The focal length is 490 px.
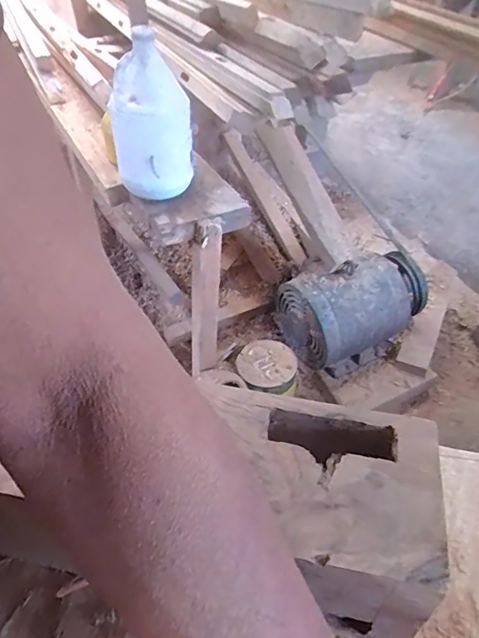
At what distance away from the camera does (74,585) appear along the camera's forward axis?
0.326 meters

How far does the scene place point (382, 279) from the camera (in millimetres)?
1253

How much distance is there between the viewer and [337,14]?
937mm

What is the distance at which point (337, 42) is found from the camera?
3.278 feet

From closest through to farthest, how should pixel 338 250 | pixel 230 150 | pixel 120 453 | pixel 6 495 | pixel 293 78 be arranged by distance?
pixel 120 453 → pixel 6 495 → pixel 293 78 → pixel 338 250 → pixel 230 150

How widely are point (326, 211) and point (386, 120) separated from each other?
163.3 cm

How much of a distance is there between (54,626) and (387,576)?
0.704 ft

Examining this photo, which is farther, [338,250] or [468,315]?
[468,315]

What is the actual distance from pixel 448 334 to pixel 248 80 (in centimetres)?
95.5

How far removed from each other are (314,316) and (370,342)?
22.8 centimetres

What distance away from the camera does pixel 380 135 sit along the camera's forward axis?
2610mm

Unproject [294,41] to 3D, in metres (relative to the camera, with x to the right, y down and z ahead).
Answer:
(0.112, -0.570, 1.002)

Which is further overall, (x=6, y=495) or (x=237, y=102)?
(x=237, y=102)

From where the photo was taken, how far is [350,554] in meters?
0.249

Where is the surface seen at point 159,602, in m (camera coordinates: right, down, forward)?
(-0.029, 0.104, 0.179)

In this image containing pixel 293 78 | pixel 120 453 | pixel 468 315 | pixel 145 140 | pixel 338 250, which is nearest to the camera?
pixel 120 453

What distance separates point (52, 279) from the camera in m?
0.160

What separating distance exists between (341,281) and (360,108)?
1.806 meters

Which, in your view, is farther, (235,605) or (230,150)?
(230,150)

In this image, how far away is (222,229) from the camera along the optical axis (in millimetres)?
1019

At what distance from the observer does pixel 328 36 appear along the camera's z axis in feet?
3.290

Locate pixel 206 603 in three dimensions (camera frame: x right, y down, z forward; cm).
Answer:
(-1.2, 10.4, 17.9)

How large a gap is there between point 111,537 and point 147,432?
0.042 meters
